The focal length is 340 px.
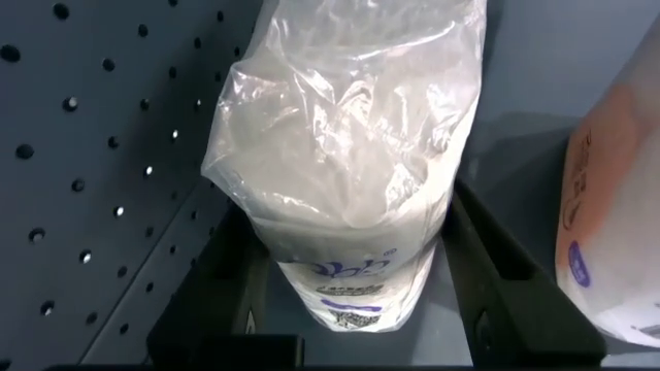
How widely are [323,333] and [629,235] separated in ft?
0.530

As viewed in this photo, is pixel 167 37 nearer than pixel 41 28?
No

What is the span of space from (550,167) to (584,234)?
0.090 m

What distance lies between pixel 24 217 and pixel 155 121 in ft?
0.245

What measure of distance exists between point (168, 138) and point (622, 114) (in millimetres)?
241

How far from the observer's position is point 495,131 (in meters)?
0.264

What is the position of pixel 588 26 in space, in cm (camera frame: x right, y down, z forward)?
(24.3, -15.3, 31.2)

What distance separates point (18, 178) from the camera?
0.442 ft

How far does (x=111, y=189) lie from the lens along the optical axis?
0.170 meters

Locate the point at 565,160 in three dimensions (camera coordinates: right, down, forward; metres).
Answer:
(0.163, -0.020, 0.229)

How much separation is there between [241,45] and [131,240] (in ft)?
0.479

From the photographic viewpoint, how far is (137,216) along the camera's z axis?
185mm

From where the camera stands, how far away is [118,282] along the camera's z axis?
180mm

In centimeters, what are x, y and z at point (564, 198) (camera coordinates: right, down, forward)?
(14.6, 0.5, 20.6)

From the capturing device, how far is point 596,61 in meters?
0.286

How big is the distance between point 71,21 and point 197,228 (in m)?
0.131

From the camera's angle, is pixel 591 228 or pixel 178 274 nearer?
pixel 591 228

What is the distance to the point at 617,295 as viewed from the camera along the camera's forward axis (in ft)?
0.482

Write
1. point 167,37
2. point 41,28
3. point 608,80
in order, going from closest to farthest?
point 41,28 → point 167,37 → point 608,80

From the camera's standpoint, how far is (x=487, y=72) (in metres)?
0.288

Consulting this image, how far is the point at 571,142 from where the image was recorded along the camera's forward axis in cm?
23.1

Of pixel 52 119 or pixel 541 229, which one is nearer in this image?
pixel 52 119

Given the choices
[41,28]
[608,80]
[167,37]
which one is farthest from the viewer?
[608,80]
